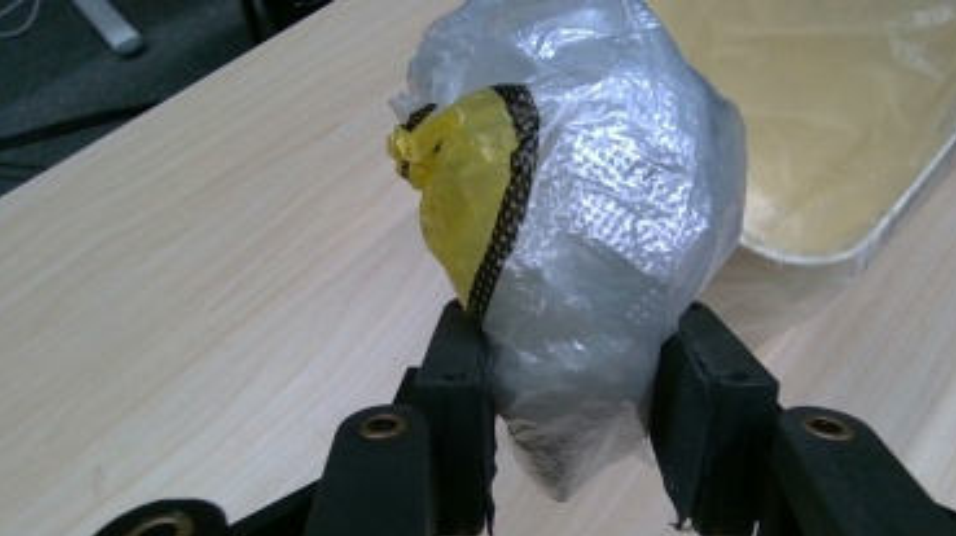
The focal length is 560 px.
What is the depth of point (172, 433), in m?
0.282
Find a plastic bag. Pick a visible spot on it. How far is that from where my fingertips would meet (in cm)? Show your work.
Where the fingertips would meet: pixel (577, 343), depth ~ 11.2 cm
Plastic bag: pixel (566, 141), depth ~ 8.2 cm
Ahead = object depth - fingertip depth = 8.2 - 11.2 = -3.0 cm
Right of the fingertips ~ -0.4 cm
Down from the fingertips ~ -3.1 cm
Straight-line distance = sqrt(ahead**2 + right**2 + down**2) = sqrt((-3.0)**2 + (-0.4)**2 + (-3.1)**2) = 4.3 cm
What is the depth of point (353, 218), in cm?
34.4
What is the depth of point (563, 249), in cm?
8.3
